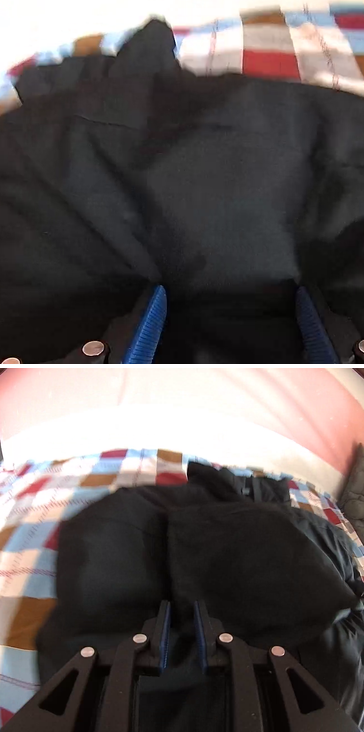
**Tell me the distance between the camera and the garment @ x=184, y=182. Answer in a sentence.**
The estimated depth of the garment @ x=184, y=182 from the camera is 11.9 centimeters.

**Check: point x=145, y=205 nearer than 20 centimeters to camera? True or false?**
true

**Estimate the true distance between point x=145, y=205 and the garment @ x=184, y=182. Answer in a sentence.**
distance from point x=145, y=205 to the garment @ x=184, y=182 is roughly 1.8 centimeters

**how far away is point x=160, y=33 from the camera in this shot
Answer in a sentence.**
The image puts point x=160, y=33 at a depth of 23.6 centimeters.

**Distance from camera to point x=7, y=89: does it exceed 70 centimeters? True or false?**
false

**depth of point x=293, y=283
Answer in a sentence.**
The estimated depth of point x=293, y=283 from the camera is 10.6 centimeters.

